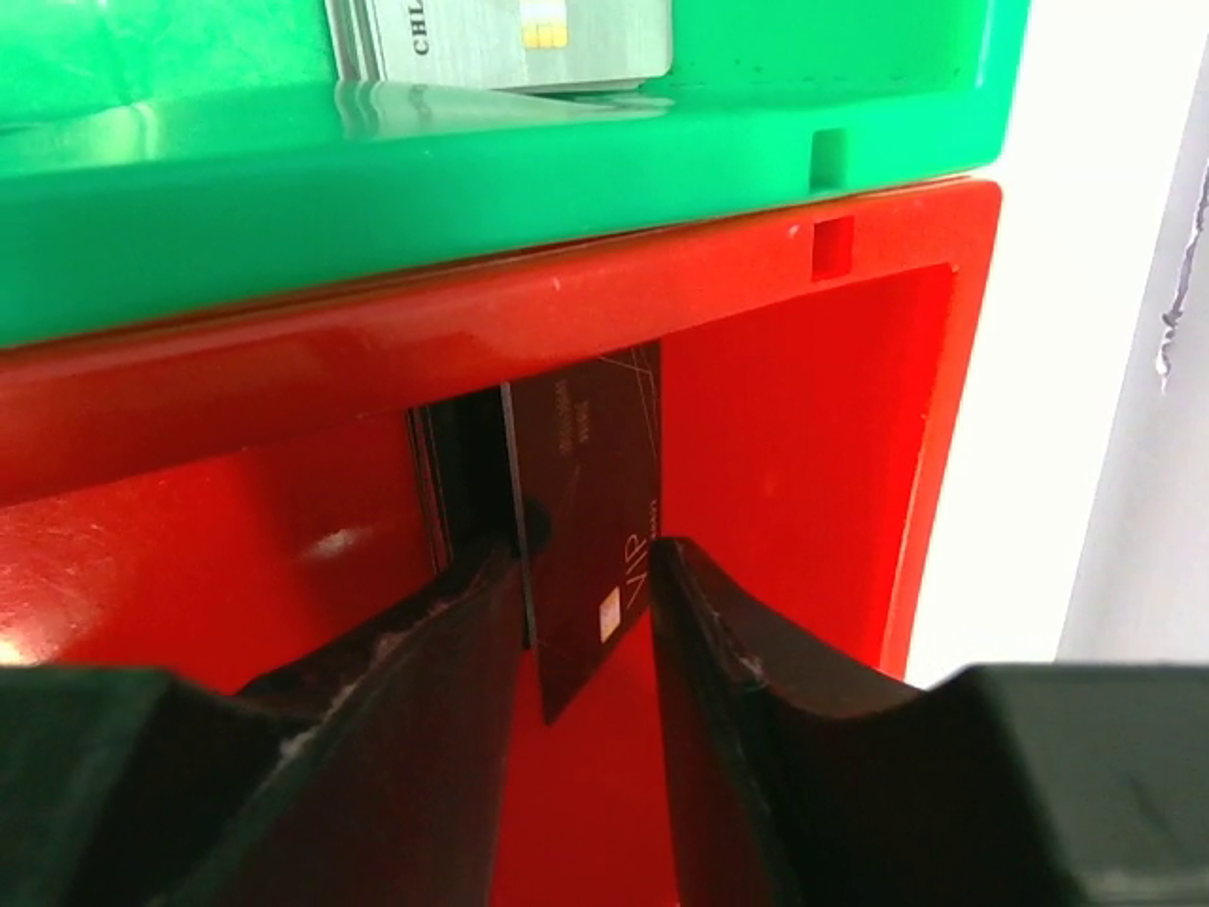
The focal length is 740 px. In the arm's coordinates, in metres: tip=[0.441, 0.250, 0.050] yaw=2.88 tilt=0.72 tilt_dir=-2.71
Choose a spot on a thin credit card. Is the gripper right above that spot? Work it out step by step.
Thin credit card: pixel (526, 46)
Going straight down, the gripper lands at: (586, 540)
Error right in the picture ≈ -0.005 m
Error up in the picture ≈ 0.089 m
Picture right, in the arm's axes = (cos(yaw), sin(yaw)) = (cos(2.88), sin(2.88)) = (-0.966, 0.259)
Picture up, in the arm's axes = (-sin(yaw), cos(yaw)) = (-0.259, -0.966)
Move = error right × picture right + error up × picture up = -0.005 × (-0.966, 0.259) + 0.089 × (-0.259, -0.966) = (-0.018, -0.087) m
New position = tip + move = (0.441, 0.250) + (-0.018, -0.087) = (0.423, 0.163) m
Length of the move = √((-0.018)² + (-0.087)²) = 0.089 m
Lined up (within 0.02 m)? 0.089 ≥ 0.02, so no
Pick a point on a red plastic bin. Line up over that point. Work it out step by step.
Red plastic bin: pixel (250, 528)
Going straight down, the gripper lands at: (586, 540)
Error right in the picture ≈ -0.057 m
Error up in the picture ≈ 0.009 m
Picture right, in the arm's axes = (cos(yaw), sin(yaw)) = (cos(2.88), sin(2.88)) = (-0.966, 0.259)
Picture up, in the arm's axes = (-sin(yaw), cos(yaw)) = (-0.259, -0.966)
Move = error right × picture right + error up × picture up = -0.057 × (-0.966, 0.259) + 0.009 × (-0.259, -0.966) = (0.053, -0.023) m
New position = tip + move = (0.441, 0.250) + (0.053, -0.023) = (0.494, 0.227) m
Length of the move = √(0.053² + (-0.023)²) = 0.058 m
Already lined up (within 0.02 m)? 0.058 ≥ 0.02, so no
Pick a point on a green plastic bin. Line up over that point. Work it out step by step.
Green plastic bin: pixel (191, 165)
Going straight down, the gripper lands at: (586, 540)
Error right in the picture ≈ -0.063 m
Error up in the picture ≈ 0.076 m
Picture right, in the arm's axes = (cos(yaw), sin(yaw)) = (cos(2.88), sin(2.88)) = (-0.966, 0.259)
Picture up, in the arm's axes = (-sin(yaw), cos(yaw)) = (-0.259, -0.966)
Move = error right × picture right + error up × picture up = -0.063 × (-0.966, 0.259) + 0.076 × (-0.259, -0.966) = (0.041, -0.090) m
New position = tip + move = (0.441, 0.250) + (0.041, -0.090) = (0.482, 0.160) m
Length of the move = √(0.041² + (-0.090)²) = 0.099 m
Already lined up (within 0.02 m)? 0.099 ≥ 0.02, so no
